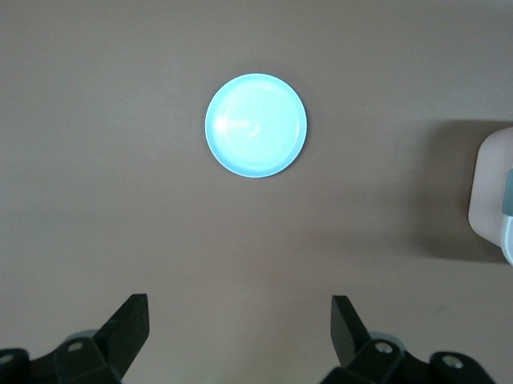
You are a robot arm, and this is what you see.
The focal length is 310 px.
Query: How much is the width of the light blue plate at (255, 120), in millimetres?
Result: 186 millimetres
